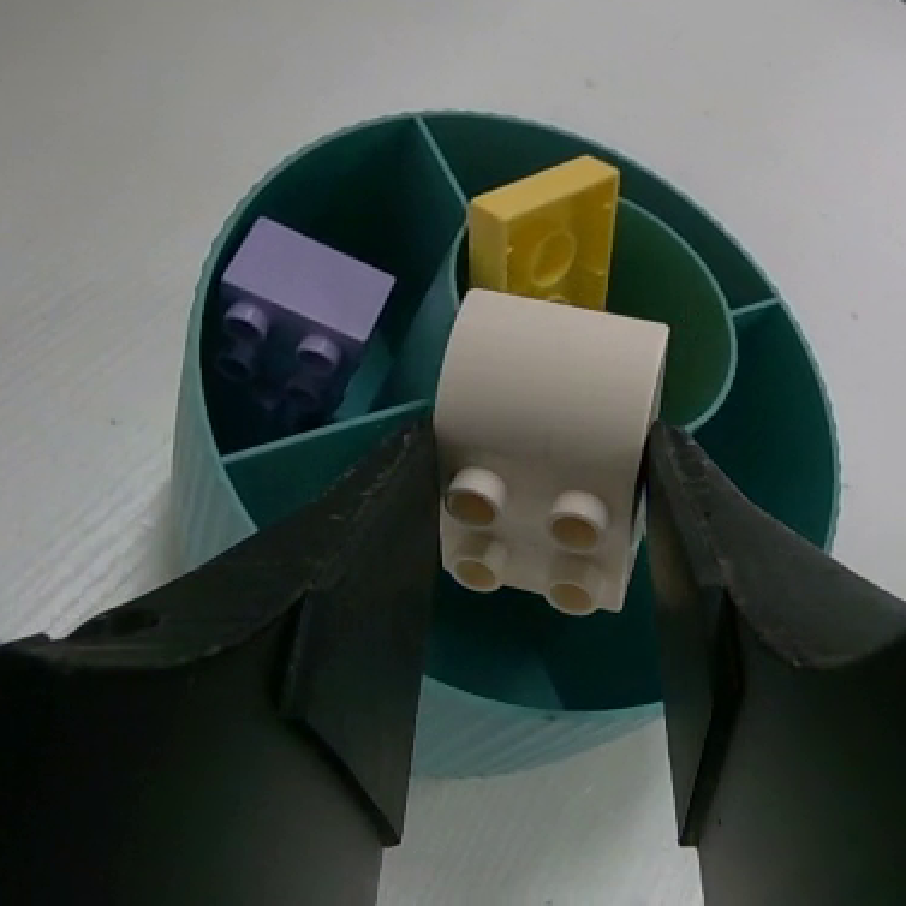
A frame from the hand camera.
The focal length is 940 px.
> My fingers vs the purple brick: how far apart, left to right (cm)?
Roughly 5 cm left.
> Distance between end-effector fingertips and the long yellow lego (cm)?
The fingertips are 5 cm from the long yellow lego.
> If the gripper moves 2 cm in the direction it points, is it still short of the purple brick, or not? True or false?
True
